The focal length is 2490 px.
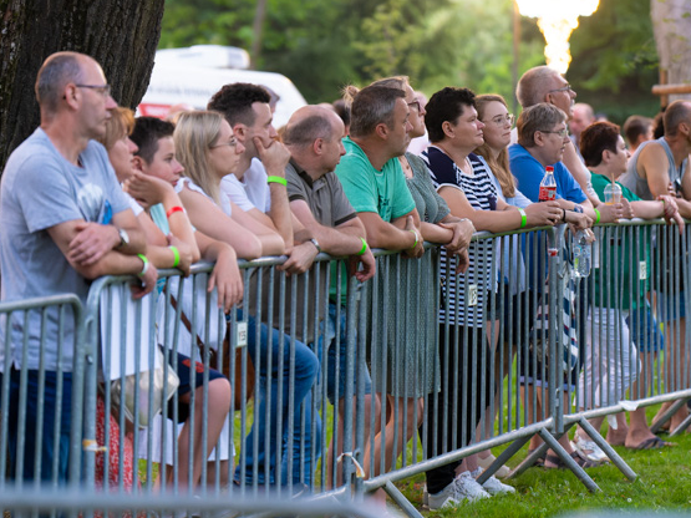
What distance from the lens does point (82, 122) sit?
29.5ft

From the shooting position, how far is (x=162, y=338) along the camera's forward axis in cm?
980

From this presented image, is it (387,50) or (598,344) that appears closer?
(598,344)

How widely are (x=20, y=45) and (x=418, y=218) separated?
2212 mm

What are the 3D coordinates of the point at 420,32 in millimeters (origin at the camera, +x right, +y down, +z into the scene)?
(2146, -6495, 71451)

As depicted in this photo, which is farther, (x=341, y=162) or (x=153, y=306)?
(x=341, y=162)

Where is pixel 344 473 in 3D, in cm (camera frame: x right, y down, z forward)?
(-1, 99, 1144)

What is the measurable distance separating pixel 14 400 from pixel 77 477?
2.05 feet

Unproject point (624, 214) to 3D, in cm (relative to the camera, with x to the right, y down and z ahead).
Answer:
(176, -28, 1565)

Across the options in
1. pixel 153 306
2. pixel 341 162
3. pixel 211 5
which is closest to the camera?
pixel 153 306

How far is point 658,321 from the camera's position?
16.4m

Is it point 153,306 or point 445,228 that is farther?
point 445,228

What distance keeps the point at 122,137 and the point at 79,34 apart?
2168 mm

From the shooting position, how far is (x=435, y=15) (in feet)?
250

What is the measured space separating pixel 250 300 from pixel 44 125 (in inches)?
74.9

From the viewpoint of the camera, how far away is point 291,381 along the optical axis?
10683 millimetres

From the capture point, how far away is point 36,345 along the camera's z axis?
28.7ft

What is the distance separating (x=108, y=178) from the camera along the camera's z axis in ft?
30.3

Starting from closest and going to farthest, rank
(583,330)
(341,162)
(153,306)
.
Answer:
(153,306), (341,162), (583,330)

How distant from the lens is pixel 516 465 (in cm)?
1606

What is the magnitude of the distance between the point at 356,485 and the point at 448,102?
135 inches

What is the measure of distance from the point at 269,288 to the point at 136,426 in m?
1.53

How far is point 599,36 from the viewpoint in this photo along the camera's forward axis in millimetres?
63898
